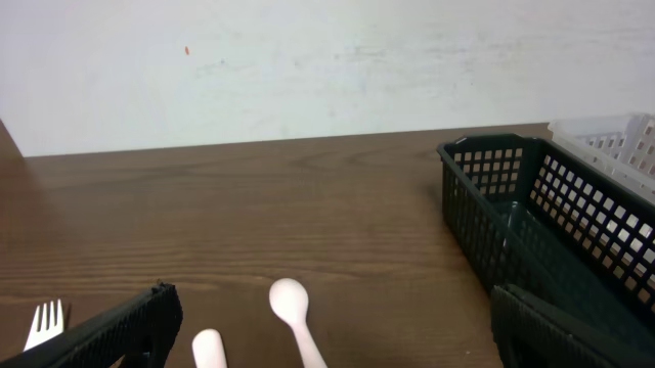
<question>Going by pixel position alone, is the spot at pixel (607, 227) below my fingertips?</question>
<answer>No.</answer>
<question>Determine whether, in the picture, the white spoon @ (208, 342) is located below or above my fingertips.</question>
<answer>The white spoon @ (208, 342) appears below the fingertips in the picture.</answer>
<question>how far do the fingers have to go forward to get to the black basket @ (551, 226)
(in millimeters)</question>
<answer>Roughly 230 millimeters ahead of the tips.</answer>
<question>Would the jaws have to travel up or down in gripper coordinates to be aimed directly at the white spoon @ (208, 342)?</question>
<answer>The gripper should go down.</answer>
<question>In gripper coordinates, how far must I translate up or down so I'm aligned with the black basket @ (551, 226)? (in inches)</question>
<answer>Move the gripper 4.9 inches down.</answer>
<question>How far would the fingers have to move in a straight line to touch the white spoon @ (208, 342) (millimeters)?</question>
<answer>220 millimeters.</answer>
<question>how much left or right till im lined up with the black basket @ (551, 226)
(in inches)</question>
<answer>From here, 9.4 inches right.</answer>
